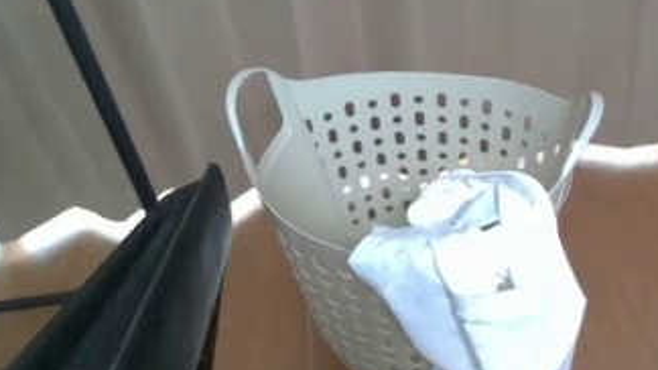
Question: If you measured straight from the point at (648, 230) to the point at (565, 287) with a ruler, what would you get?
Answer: About 53.6 cm

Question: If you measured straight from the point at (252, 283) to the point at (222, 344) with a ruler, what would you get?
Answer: About 13.2 cm

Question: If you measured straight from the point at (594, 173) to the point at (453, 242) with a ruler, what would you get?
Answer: About 69.0 cm

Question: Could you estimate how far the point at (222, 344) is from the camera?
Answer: About 104.7 cm

